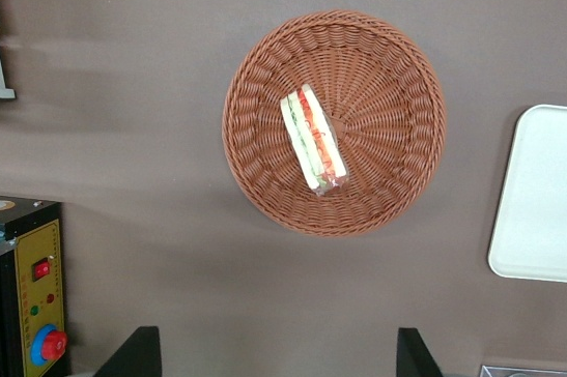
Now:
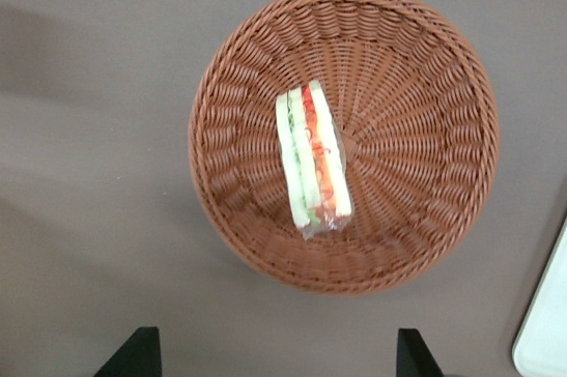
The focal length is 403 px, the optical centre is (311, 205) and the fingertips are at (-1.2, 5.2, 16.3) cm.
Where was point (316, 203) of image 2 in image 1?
[321, 171]
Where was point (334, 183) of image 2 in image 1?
[331, 156]
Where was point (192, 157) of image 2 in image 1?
[228, 155]
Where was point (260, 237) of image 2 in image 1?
[286, 204]
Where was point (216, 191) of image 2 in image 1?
[249, 176]
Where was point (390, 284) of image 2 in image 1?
[385, 221]
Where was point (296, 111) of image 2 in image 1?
[296, 109]
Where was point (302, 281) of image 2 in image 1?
[321, 229]
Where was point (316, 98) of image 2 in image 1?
[309, 97]
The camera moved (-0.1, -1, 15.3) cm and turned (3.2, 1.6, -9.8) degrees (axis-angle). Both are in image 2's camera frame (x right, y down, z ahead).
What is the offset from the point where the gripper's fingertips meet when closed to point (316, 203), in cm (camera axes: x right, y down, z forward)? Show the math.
Match in image 1: (321, 171)
Lens distortion: small
Without the rotation = (321, 171) rotated by (-3.2, -1.6, 9.8) degrees = (313, 195)
Shift in y = 195 - 203 = -8 px, too small to triangulate
Estimated depth ≈ 32.1 cm
Right of the camera = (x - centre x) · depth / focal length = (316 - 311) · 32.1 / 403 = 0.4 cm
Down from the camera = (y - centre y) · depth / focal length = (203 - 205) · 32.1 / 403 = -0.2 cm
From the fingertips = (right, down, depth) - fingertips = (0.4, -0.2, 32.1) - (-1.2, 5.2, 16.3) = (1.6, -5.4, 15.8) cm
Between the fingers? no
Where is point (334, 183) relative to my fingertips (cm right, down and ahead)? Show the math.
Match in image 1: (331, 156)
Lens distortion: small
Without the rotation = (331, 156) rotated by (-3.2, -1.6, 9.8) degrees = (326, 182)
Shift in x = 326 - 334 = -8 px, too small to triangulate
Estimated depth ≈ 32.7 cm
Right of the camera = (x - centre x) · depth / focal length = (334 - 311) · 32.7 / 403 = 1.9 cm
Down from the camera = (y - centre y) · depth / focal length = (183 - 205) · 32.7 / 403 = -1.8 cm
From the fingertips = (right, down, depth) - fingertips = (1.9, -1.8, 32.7) - (-1.2, 5.2, 16.3) = (3.1, -7.0, 16.4) cm
Between the fingers? no
